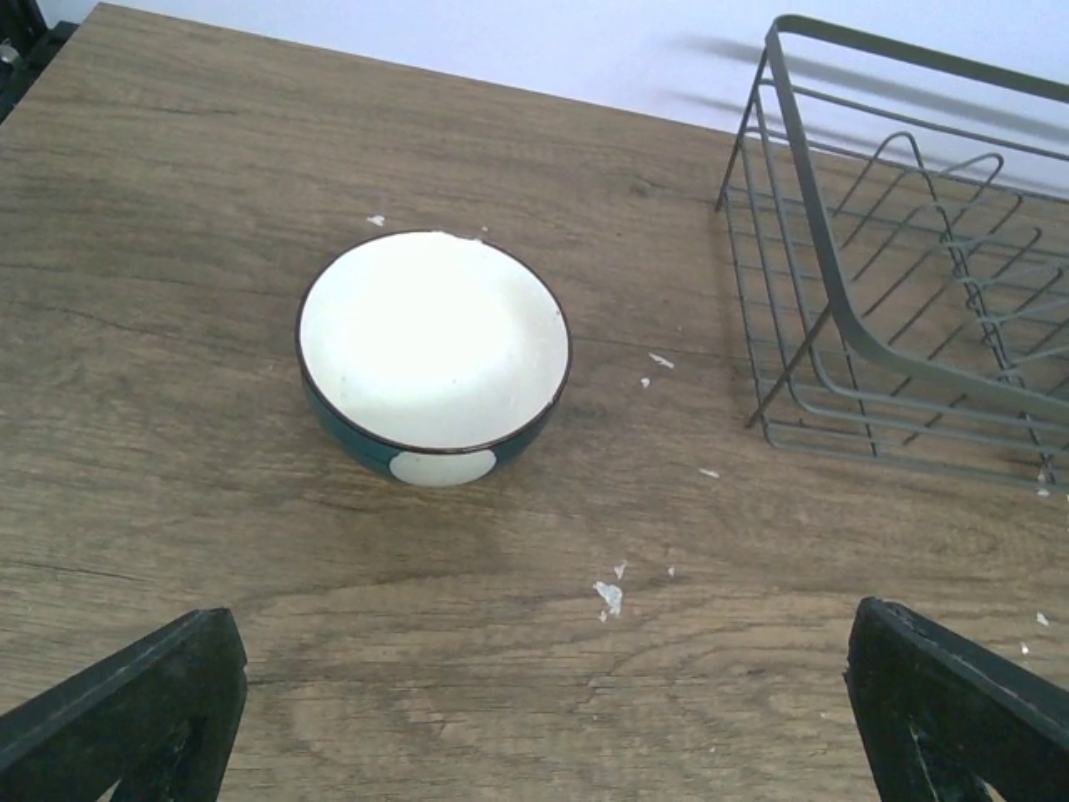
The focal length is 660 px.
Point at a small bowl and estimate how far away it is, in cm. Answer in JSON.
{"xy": [436, 341], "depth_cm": 32.1}
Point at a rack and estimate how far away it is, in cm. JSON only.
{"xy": [899, 254], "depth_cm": 46.7}
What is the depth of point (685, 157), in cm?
47.7
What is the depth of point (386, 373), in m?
0.313
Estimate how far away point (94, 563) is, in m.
0.254
